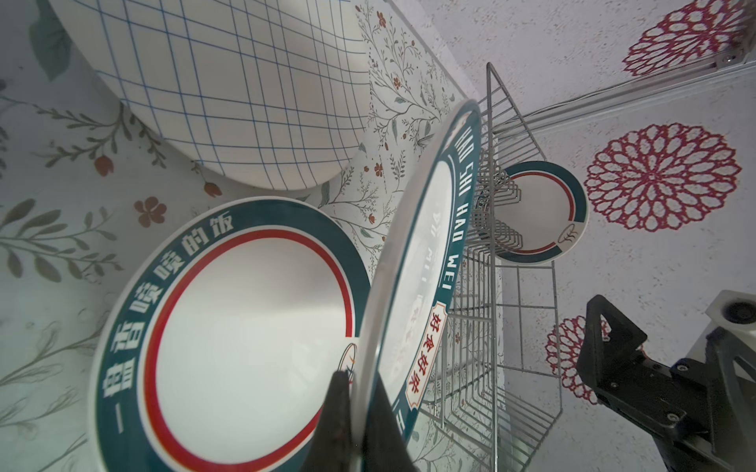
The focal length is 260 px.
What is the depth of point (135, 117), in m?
0.158
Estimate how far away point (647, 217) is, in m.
0.534
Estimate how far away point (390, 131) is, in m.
0.350
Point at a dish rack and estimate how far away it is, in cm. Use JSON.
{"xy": [471, 412], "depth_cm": 46.0}
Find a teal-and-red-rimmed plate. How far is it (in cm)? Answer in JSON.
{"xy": [549, 213], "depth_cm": 45.5}
